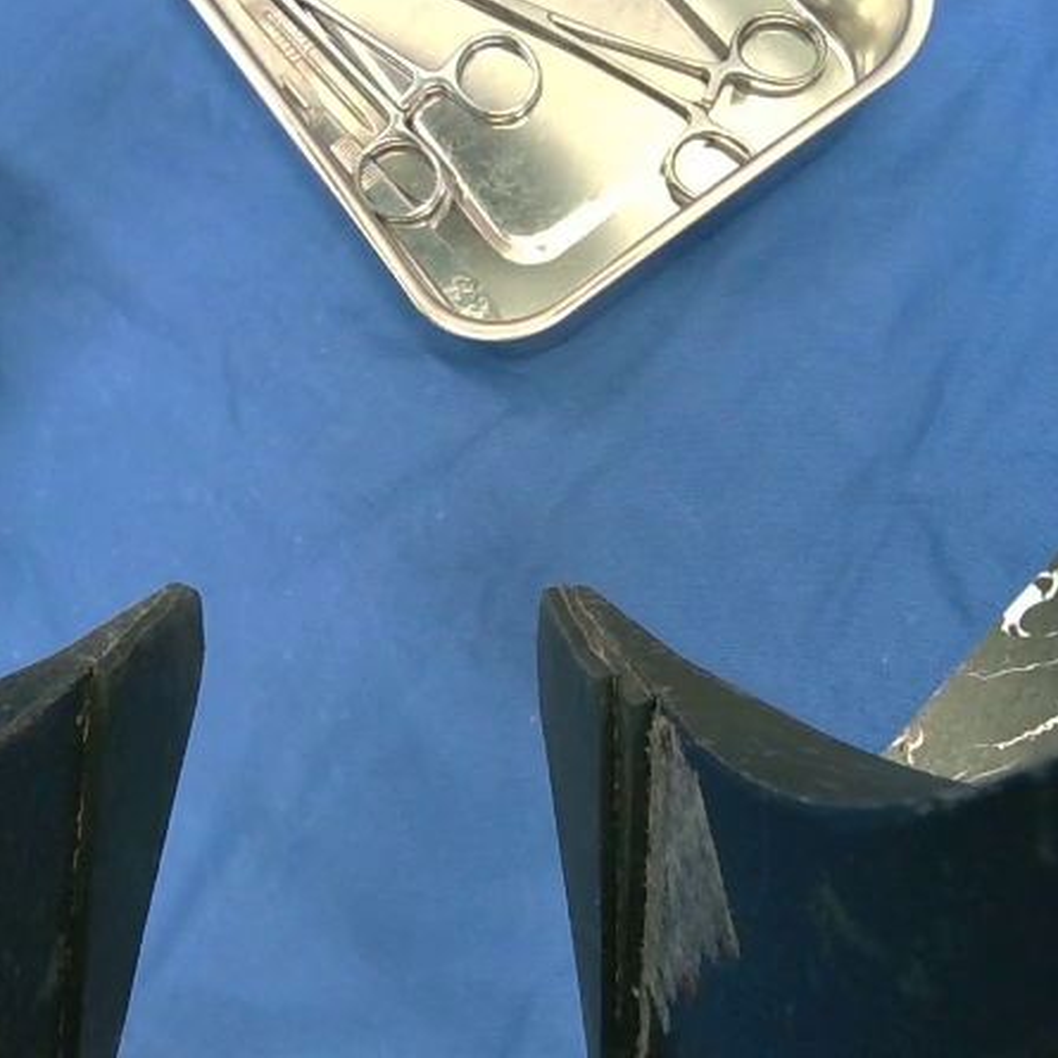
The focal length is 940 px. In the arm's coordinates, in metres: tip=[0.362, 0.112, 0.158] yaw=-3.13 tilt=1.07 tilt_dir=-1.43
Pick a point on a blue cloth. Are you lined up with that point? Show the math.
Blue cloth: at (840, 422)
Spot straight below the gripper: (480, 631)
Error right in the picture ≈ 0.105 m
Error up in the picture ≈ 0.058 m
Picture right, in the arm's axes = (cos(yaw), sin(yaw)) = (cos(-3.13), sin(-3.13)) = (-1.000, -0.012)
Picture up, in the arm's axes = (-sin(yaw), cos(yaw)) = (0.012, -1.000)
Move = error right × picture right + error up × picture up = 0.105 × (-1.000, -0.012) + 0.058 × (0.012, -1.000) = (-0.104, -0.059) m
Target = tip + move = (0.362, 0.112) + (-0.104, -0.059) = (0.258, 0.053) m
Length of the move = √((-0.104)² + (-0.059)²) = 0.120 m
Lined up (within 0.02 m)? 0.120 ≥ 0.02, so no
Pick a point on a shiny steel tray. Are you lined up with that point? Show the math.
Shiny steel tray: at (555, 189)
Spot straight below the gripper: (480, 631)
Error right in the picture ≈ 0.027 m
Error up in the picture ≈ 0.139 m
Picture right, in the arm's axes = (cos(yaw), sin(yaw)) = (cos(-3.13), sin(-3.13)) = (-1.000, -0.012)
Picture up, in the arm's axes = (-sin(yaw), cos(yaw)) = (0.012, -1.000)
Move = error right × picture right + error up × picture up = 0.027 × (-1.000, -0.012) + 0.139 × (0.012, -1.000) = (-0.025, -0.139) m
Target = tip + move = (0.362, 0.112) + (-0.025, -0.139) = (0.337, -0.027) m
Length of the move = √((-0.025)² + (-0.139)²) = 0.141 m
Lined up (within 0.02 m)? 0.141 ≥ 0.02, so no
